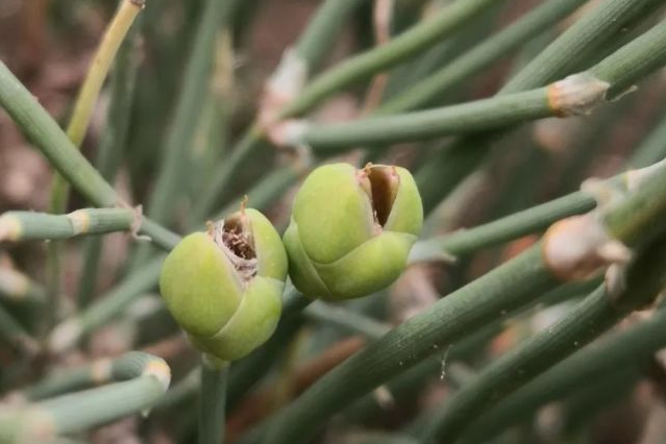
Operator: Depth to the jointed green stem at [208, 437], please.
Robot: About 9.6 centimeters
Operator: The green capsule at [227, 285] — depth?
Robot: About 8.3 centimeters
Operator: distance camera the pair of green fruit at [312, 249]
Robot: About 8.5 centimeters
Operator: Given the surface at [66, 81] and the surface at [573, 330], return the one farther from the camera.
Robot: The surface at [66, 81]
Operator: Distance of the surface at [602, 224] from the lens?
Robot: About 7.9 centimeters
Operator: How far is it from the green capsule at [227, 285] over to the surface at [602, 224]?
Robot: About 1.9 centimeters
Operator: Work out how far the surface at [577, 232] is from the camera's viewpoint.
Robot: About 8.0 centimeters
